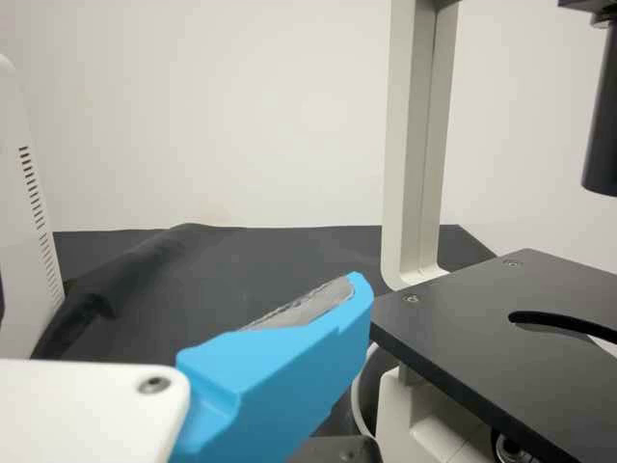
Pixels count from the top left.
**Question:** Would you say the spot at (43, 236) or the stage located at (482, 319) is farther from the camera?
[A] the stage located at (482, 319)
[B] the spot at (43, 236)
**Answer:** B

